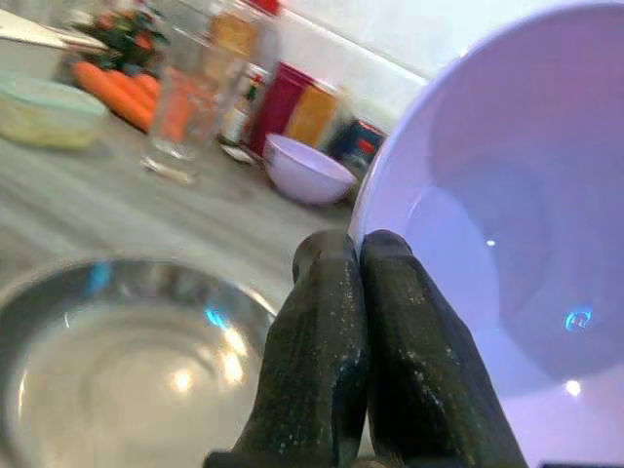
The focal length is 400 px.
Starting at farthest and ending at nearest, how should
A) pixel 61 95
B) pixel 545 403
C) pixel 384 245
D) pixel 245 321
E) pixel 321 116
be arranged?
pixel 321 116
pixel 61 95
pixel 245 321
pixel 545 403
pixel 384 245

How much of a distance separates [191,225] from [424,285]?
0.32 metres

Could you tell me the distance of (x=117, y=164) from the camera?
40.9cm

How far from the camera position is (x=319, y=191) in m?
0.54

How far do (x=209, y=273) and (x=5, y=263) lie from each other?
0.11 m

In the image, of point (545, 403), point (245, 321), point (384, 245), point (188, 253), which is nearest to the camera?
point (384, 245)

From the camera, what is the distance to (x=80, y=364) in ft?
0.58

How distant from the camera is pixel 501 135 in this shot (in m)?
0.13

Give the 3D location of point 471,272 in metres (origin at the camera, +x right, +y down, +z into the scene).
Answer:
(0.056, 0.016, 0.140)

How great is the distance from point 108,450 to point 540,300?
0.17 metres

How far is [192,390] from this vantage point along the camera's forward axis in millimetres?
195

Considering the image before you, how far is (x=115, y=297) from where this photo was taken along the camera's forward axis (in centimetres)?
21.0

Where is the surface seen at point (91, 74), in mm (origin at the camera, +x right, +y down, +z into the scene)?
(-310, -215, 552)

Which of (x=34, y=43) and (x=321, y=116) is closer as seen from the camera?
(x=34, y=43)

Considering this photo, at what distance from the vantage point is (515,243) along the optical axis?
0.468ft

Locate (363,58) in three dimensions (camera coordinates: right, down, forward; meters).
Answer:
(0.091, -0.304, 0.706)

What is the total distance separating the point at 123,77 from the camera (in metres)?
0.58

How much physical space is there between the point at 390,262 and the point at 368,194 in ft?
0.08

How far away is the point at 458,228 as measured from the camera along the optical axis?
0.14 m

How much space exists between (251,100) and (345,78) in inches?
7.47

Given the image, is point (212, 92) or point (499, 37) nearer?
point (499, 37)

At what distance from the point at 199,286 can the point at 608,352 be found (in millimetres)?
202
